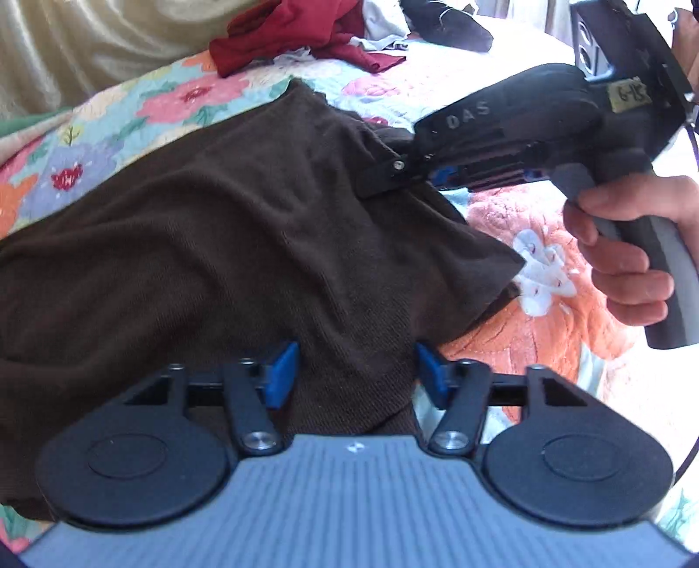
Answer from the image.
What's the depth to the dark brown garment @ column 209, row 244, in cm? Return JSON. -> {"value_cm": 17.3}
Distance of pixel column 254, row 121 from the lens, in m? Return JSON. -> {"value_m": 0.243}
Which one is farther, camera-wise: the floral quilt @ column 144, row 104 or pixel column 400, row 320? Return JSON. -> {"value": "floral quilt @ column 144, row 104"}
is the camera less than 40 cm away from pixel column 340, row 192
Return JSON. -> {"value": true}
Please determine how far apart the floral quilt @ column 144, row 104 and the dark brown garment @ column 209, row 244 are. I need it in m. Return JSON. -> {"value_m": 0.360}
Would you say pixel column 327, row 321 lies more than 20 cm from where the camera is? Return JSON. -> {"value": false}
